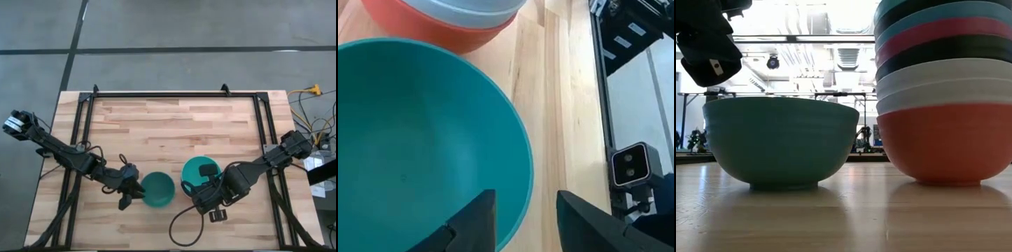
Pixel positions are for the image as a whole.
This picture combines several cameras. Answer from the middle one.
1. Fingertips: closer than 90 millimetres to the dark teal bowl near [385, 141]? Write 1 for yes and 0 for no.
0
